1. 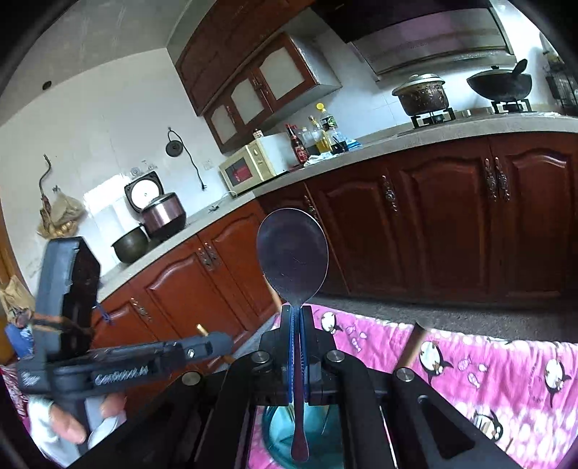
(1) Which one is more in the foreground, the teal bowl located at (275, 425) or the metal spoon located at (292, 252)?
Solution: The metal spoon.
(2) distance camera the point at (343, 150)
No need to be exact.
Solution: 39 inches.
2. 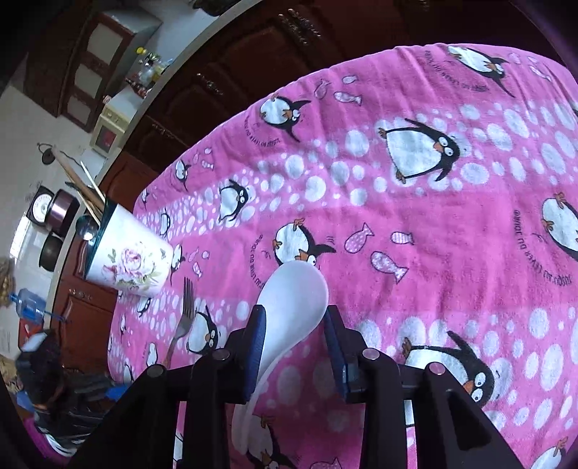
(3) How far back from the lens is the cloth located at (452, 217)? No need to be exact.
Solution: 4 inches.
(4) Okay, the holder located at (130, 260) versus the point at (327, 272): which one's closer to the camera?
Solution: The point at (327, 272).
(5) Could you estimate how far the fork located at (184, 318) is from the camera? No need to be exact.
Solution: 8 inches.
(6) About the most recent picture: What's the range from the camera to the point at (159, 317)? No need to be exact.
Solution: 10 inches.
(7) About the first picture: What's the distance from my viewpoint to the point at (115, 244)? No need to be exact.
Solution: 36 inches.
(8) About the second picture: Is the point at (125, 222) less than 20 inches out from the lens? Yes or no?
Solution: Yes.
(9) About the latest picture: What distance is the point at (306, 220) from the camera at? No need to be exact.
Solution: 6 inches.
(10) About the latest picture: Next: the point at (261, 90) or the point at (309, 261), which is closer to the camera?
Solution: The point at (309, 261).
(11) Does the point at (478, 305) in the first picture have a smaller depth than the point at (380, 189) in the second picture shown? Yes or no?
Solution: No.
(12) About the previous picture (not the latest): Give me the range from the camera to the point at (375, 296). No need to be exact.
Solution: 44 inches.
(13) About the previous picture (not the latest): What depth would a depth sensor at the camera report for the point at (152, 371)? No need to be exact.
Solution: 4 inches.
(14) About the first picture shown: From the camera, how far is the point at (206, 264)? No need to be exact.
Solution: 43 inches.
